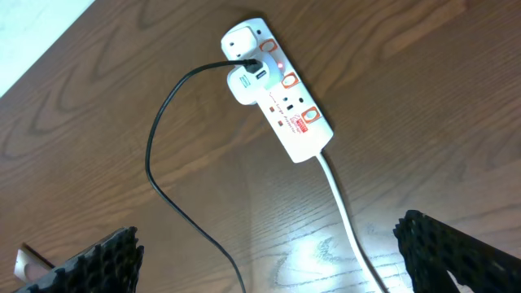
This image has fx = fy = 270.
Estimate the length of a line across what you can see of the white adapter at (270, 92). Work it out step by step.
Real size ≈ 20.6 cm
Endpoints: (231, 29), (311, 157)
Size in pixels = √((311 - 231)² + (157 - 29)²) = 151 px
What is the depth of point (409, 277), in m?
0.085
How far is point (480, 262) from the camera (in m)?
0.063
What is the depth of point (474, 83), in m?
0.313
